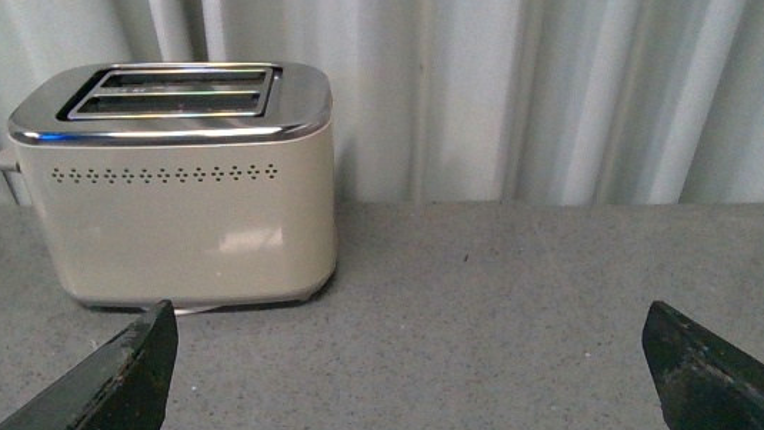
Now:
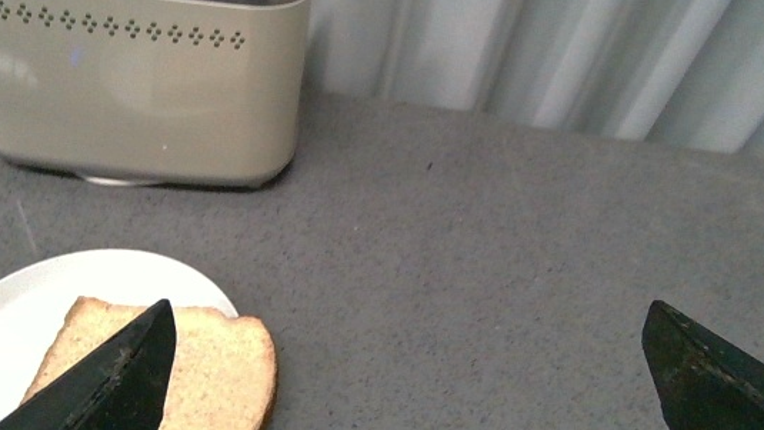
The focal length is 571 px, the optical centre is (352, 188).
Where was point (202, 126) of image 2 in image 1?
[249, 250]
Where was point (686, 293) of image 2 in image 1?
[746, 350]
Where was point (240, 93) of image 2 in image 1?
[279, 216]
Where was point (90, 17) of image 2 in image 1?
[146, 171]
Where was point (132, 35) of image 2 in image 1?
[181, 180]
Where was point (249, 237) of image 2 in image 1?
[303, 348]
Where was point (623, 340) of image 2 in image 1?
hidden
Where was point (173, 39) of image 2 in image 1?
[216, 178]
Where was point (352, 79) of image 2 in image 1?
[383, 187]
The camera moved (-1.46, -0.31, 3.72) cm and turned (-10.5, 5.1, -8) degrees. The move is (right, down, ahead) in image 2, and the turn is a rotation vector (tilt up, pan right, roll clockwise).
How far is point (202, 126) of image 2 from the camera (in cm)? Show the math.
Same point in image 1: (249, 250)
Lens distortion: small
Corrected for the turn = (249, 250) rotated by (10.5, -5.1, 8) degrees = (195, 127)
Shift in x = 195 - 202 = -7 px, too small to triangulate
Estimated depth ≈ 42.4 cm
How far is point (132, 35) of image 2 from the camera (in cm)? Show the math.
Same point in image 1: (181, 180)
Lens distortion: small
Corrected for the turn = (181, 180) rotated by (10.5, -5.1, 8) degrees = (130, 43)
Shift in y = 43 - 35 = 8 px, too small to triangulate
Estimated depth ≈ 37.2 cm
